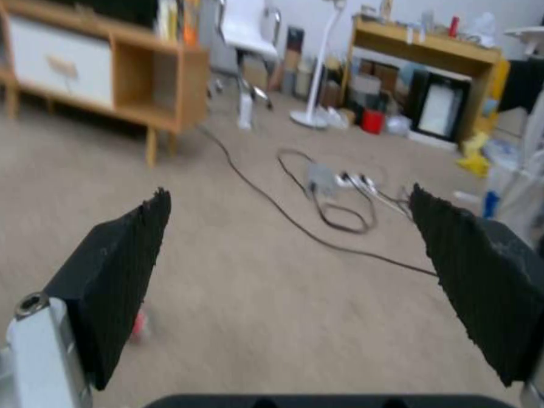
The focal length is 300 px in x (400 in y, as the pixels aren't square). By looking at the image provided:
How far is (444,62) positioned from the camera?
3117mm

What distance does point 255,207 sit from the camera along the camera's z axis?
3.881 feet

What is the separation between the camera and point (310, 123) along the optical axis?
238.9 cm

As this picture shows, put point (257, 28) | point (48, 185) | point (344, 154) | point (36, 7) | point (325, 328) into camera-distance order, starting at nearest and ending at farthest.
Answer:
point (325, 328)
point (48, 185)
point (36, 7)
point (344, 154)
point (257, 28)

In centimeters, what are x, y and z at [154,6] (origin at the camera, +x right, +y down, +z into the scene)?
(-55.5, -70.1, 137.6)

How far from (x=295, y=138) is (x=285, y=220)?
1.035 meters

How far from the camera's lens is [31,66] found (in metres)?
1.223

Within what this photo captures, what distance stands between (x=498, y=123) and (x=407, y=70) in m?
1.238

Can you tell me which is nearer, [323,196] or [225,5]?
[323,196]

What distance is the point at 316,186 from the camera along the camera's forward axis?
54.54 inches

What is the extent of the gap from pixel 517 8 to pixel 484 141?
5.708 ft

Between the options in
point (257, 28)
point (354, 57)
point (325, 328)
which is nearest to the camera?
point (325, 328)

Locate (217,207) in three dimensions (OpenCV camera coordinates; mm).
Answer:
(-205, 10, 1111)

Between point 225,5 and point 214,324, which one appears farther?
point 225,5

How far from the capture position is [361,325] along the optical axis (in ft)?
2.574

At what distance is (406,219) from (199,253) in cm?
98.2

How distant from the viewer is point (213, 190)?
1.209 m

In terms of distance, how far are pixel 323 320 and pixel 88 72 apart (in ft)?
3.839

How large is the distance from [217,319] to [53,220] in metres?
0.558

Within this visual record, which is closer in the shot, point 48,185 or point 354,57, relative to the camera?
point 48,185

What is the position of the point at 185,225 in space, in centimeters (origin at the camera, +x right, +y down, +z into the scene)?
(-28.6, 5.2, 97.3)

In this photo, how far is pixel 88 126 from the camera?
4.838 feet

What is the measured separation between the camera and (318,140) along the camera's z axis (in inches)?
86.63
